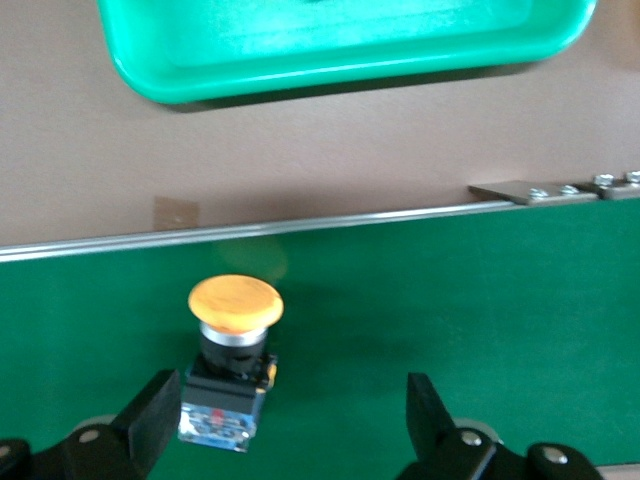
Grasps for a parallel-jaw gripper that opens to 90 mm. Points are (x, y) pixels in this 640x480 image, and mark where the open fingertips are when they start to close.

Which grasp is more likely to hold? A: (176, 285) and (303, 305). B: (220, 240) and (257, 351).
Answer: A

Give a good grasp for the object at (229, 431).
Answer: [[177, 342], [297, 356]]

